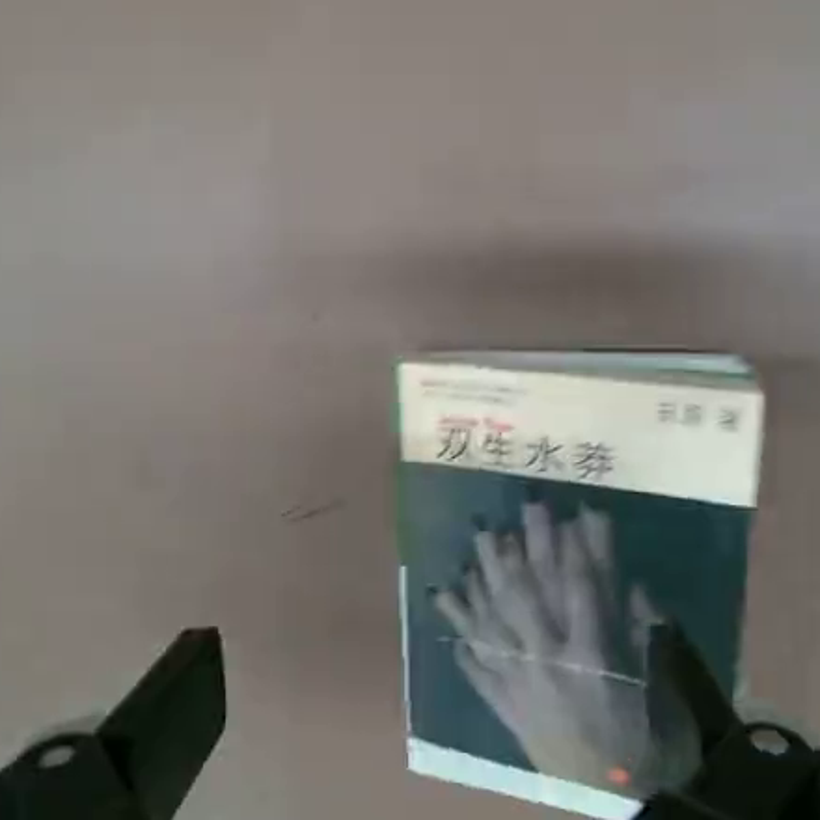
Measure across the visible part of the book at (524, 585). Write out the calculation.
Real size ≈ 17.1 cm
Edges: (401, 585), (744, 585)
Size in the image = 744 - 401 = 343 px
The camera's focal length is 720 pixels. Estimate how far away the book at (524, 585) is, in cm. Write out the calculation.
Distance from the camera = focal length * real size / size in the image = 720 * 17.1 / 343 = 35.9 cm
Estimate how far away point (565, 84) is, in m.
0.356
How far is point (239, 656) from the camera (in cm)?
48.2
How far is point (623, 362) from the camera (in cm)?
34.1
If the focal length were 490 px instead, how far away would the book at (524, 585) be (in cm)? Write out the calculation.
Distance from the camera = focal length * real size / size in the image = 490 * 17.1 / 343 = 24.4 cm
